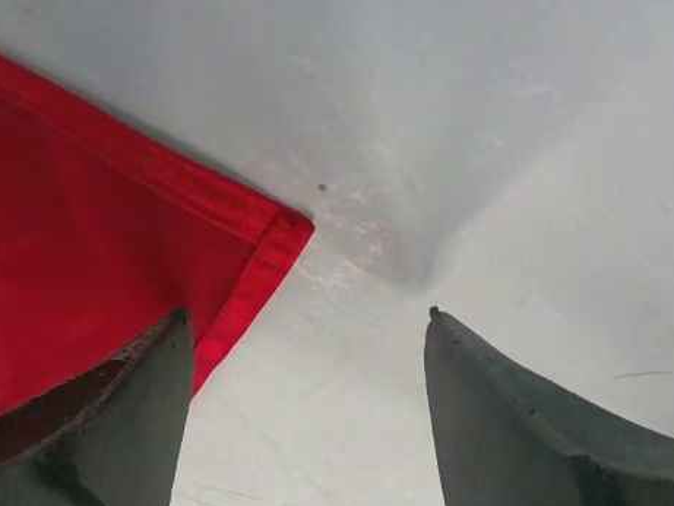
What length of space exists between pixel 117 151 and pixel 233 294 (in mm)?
47

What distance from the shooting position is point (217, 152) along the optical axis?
0.13m

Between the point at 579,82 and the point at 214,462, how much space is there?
0.16m

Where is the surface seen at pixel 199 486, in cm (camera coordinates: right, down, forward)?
(-4.9, 8.3, 22.1)

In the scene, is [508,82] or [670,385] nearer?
[508,82]

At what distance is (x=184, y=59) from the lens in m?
0.12

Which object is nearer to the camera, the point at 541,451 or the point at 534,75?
the point at 541,451

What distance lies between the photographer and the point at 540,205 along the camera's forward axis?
0.463 feet

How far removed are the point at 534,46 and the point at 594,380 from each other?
105 millimetres

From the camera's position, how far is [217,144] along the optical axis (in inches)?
5.15

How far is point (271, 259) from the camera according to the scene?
0.15m

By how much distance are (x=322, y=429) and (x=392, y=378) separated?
0.03 m

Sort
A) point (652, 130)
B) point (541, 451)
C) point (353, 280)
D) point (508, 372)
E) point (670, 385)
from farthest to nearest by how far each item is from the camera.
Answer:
point (670, 385) → point (353, 280) → point (652, 130) → point (508, 372) → point (541, 451)

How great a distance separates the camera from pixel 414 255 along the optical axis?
5.93 inches

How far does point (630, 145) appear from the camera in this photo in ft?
0.43

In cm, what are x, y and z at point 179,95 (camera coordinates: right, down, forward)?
(-3.1, -3.1, 12.4)

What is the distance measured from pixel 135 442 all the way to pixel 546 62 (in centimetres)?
9.9

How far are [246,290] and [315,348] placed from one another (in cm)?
2.8

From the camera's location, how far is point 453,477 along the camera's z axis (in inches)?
4.75

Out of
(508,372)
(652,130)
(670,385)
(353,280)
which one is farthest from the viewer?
(670,385)

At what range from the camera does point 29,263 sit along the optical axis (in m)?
0.15

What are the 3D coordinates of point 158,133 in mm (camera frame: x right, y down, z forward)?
(-37, -25, 129)
